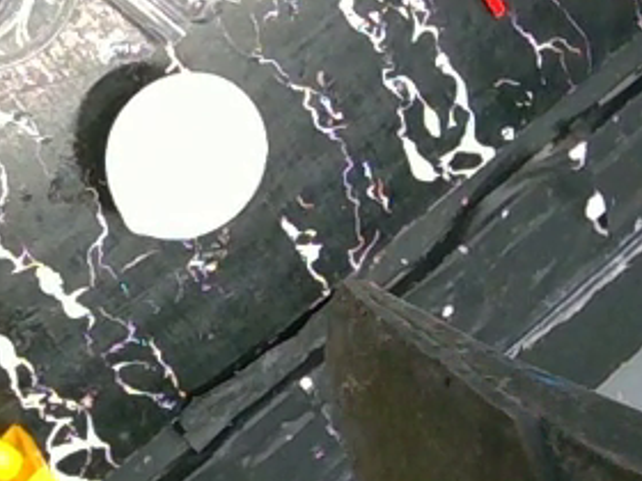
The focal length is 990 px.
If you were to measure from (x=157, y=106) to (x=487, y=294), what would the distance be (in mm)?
210

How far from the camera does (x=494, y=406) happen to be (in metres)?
0.104

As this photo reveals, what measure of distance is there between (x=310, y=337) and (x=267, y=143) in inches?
3.79

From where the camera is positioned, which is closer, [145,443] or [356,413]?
[356,413]

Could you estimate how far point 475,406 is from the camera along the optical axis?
10.8cm

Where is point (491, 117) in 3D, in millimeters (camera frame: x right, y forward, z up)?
(73, 480, 56)

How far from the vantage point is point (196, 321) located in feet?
1.408

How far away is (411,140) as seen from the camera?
1.511 feet

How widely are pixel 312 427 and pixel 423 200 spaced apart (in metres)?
0.116

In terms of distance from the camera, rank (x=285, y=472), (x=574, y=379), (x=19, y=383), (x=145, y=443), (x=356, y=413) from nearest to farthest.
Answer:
(x=356, y=413) → (x=19, y=383) → (x=145, y=443) → (x=285, y=472) → (x=574, y=379)

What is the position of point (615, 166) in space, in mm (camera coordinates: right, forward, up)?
(136, 528, 37)

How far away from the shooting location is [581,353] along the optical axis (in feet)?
1.799

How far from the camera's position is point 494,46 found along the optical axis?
0.469m

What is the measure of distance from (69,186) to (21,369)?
79mm

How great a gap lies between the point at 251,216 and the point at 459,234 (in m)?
0.110

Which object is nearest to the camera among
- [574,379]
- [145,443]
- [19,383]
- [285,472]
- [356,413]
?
[356,413]

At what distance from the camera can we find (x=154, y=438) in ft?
1.437

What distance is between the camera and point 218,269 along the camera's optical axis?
0.428 metres

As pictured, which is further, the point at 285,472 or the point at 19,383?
the point at 285,472

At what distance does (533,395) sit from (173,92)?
28.2cm

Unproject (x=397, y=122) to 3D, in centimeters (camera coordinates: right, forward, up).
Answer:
(3.1, 45.4, 5.2)

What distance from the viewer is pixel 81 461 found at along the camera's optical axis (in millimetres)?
419
